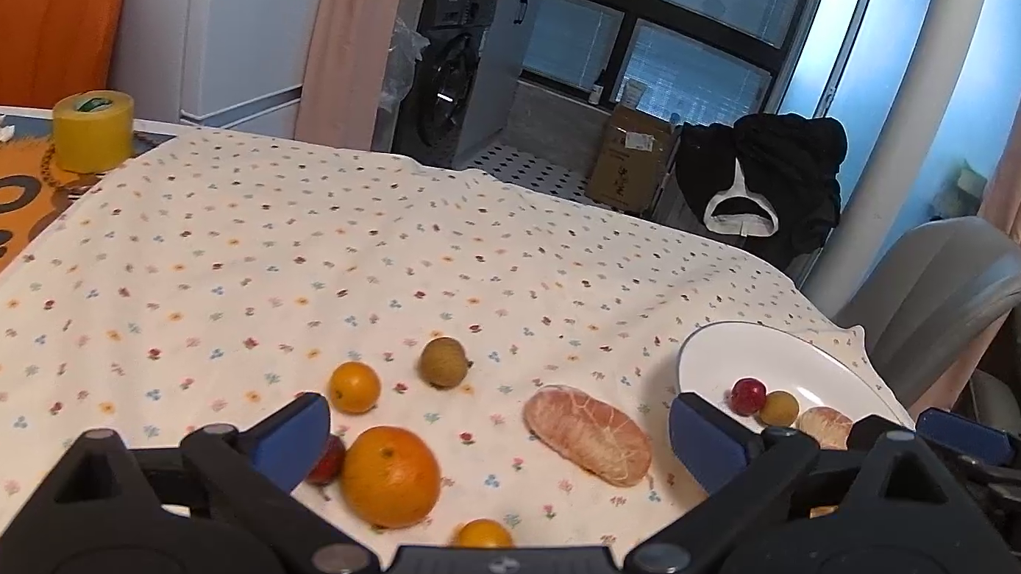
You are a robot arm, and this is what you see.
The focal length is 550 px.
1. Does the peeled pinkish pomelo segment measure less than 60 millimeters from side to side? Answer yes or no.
yes
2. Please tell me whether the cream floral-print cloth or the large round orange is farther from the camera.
cream floral-print cloth
